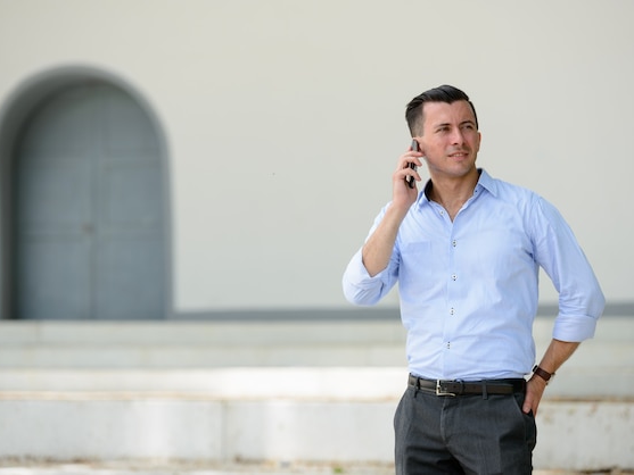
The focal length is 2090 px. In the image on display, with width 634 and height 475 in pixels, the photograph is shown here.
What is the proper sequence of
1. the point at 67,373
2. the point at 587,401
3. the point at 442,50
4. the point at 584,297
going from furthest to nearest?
the point at 442,50 > the point at 67,373 > the point at 587,401 > the point at 584,297

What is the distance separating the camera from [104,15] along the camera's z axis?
668 inches

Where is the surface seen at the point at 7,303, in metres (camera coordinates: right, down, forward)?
(-2.65, 0.57, 17.87)

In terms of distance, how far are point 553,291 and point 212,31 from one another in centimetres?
357

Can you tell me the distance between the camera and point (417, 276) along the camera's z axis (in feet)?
19.0

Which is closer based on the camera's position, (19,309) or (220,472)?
(220,472)

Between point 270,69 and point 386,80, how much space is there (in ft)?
3.40

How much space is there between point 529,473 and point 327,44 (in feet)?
35.1

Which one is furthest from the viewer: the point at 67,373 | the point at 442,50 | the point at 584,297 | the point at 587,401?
the point at 442,50

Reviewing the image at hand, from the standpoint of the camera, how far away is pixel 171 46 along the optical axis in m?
16.7

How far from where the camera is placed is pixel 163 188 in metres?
17.6

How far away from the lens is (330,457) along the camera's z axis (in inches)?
425

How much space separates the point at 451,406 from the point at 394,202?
56 centimetres

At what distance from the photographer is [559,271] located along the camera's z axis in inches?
220

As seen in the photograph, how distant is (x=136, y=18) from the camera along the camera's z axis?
16.8m

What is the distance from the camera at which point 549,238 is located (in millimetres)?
5588

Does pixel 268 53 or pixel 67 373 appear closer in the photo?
pixel 67 373

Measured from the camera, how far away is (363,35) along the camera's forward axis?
15.9 meters

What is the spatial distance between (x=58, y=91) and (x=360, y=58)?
11.1 ft

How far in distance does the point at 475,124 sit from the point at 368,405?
504cm

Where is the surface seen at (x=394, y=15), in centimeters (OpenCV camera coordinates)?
(58, -168, 1576)

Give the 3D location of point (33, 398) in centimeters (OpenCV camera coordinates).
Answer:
(-157, 89, 1159)

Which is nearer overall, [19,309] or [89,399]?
[89,399]
